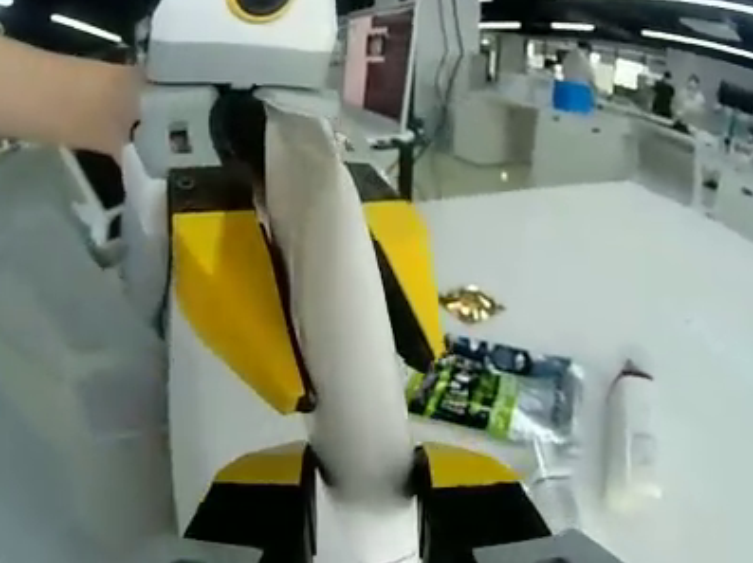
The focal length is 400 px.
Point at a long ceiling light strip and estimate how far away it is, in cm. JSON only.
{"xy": [657, 35], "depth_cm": 358.3}
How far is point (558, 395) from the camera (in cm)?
32.1
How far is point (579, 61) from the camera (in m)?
3.663
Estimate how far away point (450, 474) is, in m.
0.087
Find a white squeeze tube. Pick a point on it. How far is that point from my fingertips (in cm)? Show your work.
Where the fingertips would meet: at (403, 434), depth ≈ 12.8 cm
White squeeze tube: at (363, 442), depth ≈ 8.5 cm
Ahead = object depth − fingertip depth = 8.5 − 12.8 = -4.3 cm
Right of the fingertips ≈ -1.3 cm
Down from the fingertips ≈ -1.6 cm
Distance = √(ahead² + right² + down²) = √((-4.3)² + (-1.3)² + (-1.6)²) = 4.8 cm
